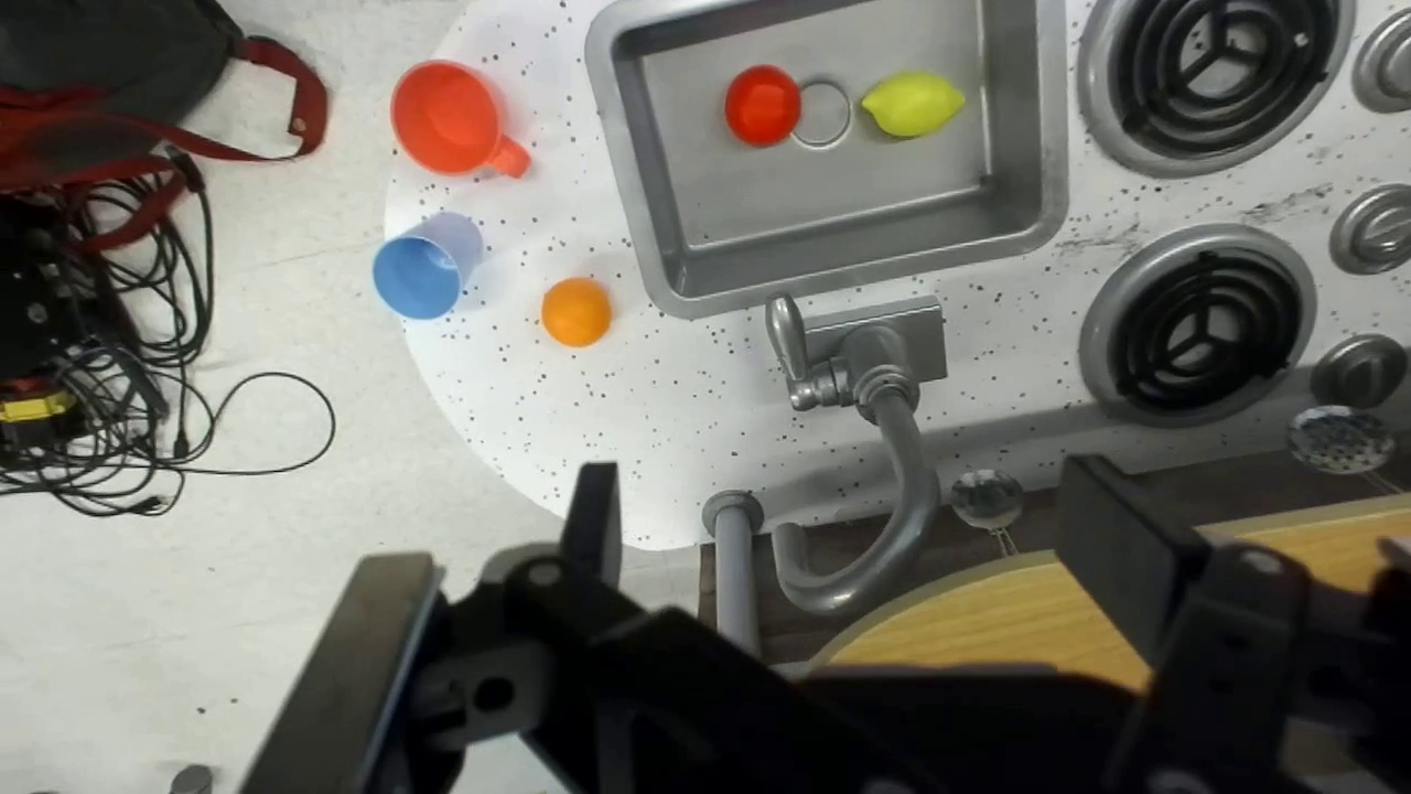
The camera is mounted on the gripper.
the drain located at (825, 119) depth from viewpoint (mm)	506
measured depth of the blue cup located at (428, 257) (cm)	45.4
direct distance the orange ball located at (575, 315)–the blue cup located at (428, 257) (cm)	8.8
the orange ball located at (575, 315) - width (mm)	41
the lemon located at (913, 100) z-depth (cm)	46.6
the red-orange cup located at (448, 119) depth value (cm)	43.7
